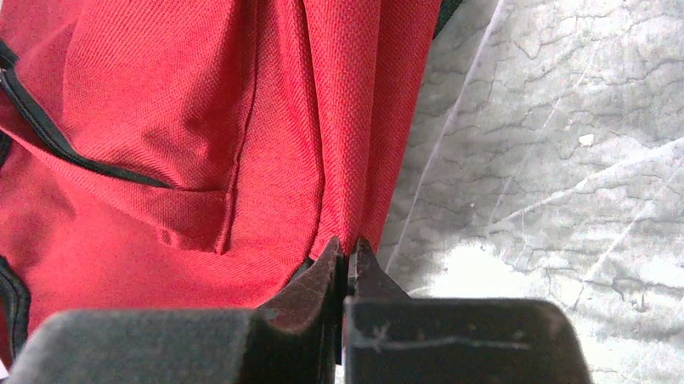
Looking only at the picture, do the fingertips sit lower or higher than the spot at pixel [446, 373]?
The fingertips are higher in the picture.
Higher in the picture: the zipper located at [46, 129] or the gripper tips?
The zipper located at [46, 129] is higher in the picture.
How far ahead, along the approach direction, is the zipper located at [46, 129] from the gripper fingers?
Along the gripper's pointing direction, the zipper located at [46, 129] lies ahead of the fingertips by 53 millimeters.
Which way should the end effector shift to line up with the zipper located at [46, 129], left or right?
The zipper located at [46, 129] lies to the gripper's left.
